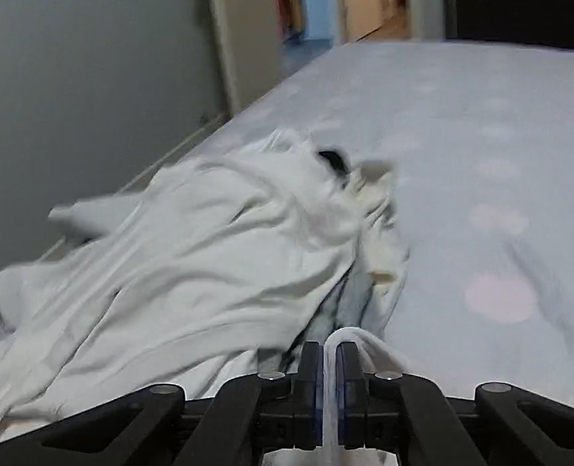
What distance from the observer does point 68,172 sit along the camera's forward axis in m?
1.532

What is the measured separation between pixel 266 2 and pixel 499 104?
1734mm

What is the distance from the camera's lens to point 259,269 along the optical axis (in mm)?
373

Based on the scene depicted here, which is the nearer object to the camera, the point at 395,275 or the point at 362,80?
the point at 395,275

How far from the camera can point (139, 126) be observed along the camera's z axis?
180.5 cm

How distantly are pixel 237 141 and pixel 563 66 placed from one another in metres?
0.861

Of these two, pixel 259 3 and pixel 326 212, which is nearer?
pixel 326 212

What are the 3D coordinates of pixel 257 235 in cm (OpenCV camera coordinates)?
(-2.4, 0.2, 39.4)

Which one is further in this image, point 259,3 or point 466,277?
point 259,3

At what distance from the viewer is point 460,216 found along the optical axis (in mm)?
586

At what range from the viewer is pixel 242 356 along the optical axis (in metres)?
0.334

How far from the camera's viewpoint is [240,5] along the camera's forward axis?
1.976 m

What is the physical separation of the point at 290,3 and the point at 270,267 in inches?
138.69

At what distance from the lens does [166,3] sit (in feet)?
5.876

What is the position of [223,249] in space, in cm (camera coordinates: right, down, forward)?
(-4.9, 1.2, 38.0)

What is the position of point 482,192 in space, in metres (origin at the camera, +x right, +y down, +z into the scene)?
(0.261, -0.056, 0.628)

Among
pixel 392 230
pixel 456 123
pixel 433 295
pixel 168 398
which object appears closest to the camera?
pixel 168 398

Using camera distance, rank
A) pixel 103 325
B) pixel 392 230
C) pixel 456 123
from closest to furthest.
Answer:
1. pixel 103 325
2. pixel 392 230
3. pixel 456 123

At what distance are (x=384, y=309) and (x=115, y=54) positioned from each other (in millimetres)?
1539

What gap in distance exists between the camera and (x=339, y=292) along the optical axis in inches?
16.78

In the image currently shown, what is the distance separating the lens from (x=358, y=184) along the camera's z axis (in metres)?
0.560

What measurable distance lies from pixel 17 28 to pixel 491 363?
1.487m

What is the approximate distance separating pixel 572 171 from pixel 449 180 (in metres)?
0.198
